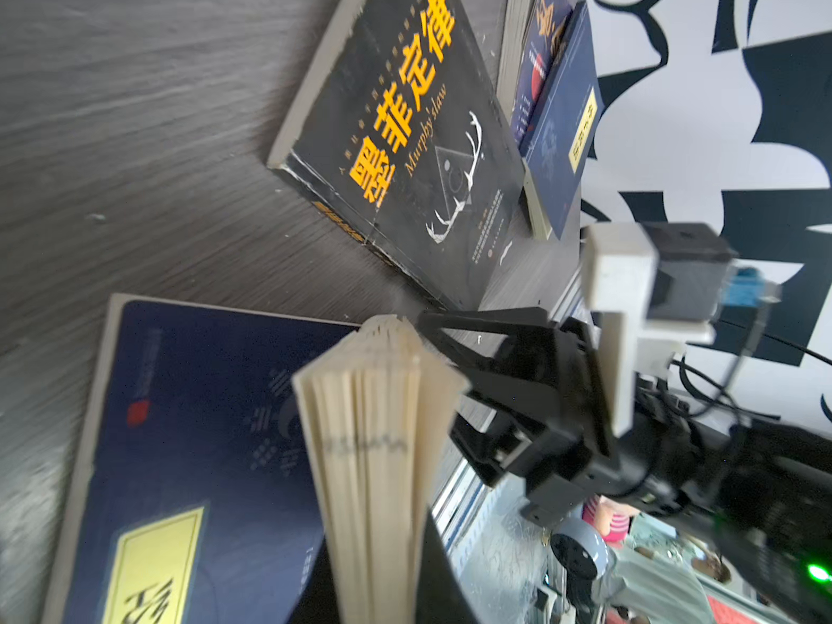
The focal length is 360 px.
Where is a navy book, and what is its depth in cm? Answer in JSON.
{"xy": [192, 532], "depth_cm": 14.5}
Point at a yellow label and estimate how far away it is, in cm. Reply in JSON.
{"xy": [157, 549], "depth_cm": 13.5}
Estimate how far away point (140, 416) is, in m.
0.124
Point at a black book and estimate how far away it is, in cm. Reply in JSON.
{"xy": [394, 146], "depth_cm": 19.6}
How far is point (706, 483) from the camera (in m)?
0.177
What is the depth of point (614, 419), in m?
0.171
